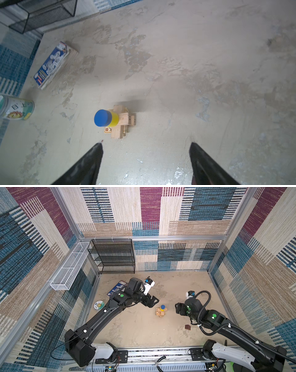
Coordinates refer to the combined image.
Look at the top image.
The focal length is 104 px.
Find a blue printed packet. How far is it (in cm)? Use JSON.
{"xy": [51, 65], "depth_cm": 44.2}
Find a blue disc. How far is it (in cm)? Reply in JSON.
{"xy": [102, 118], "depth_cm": 19.8}
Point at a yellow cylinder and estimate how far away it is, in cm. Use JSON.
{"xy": [114, 119], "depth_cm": 22.0}
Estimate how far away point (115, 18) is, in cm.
45.9
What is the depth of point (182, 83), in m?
0.292
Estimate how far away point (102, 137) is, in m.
0.313
